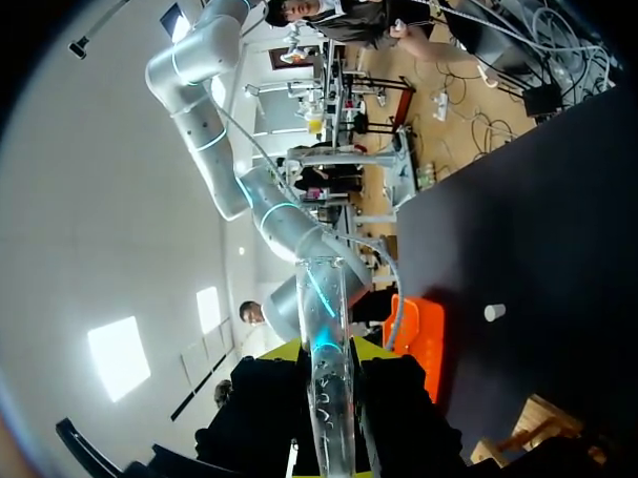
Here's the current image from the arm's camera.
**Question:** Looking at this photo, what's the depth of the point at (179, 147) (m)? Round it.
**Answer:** I'd estimate 2.3 m.

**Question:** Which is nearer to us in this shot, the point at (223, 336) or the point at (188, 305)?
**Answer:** The point at (188, 305) is in front.

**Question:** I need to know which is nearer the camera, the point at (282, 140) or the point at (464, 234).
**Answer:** The point at (464, 234) is nearer the lens.

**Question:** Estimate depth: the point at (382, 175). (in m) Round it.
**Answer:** Approximately 3.1 m.

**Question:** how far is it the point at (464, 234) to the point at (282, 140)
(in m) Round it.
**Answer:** Just about 6.1 m.

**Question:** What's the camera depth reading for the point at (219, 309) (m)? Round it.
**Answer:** Maybe 3.2 m.

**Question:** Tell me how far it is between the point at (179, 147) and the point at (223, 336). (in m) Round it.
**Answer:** Straight line: 2.9 m.

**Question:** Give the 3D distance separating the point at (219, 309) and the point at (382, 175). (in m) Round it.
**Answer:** 3.3 m

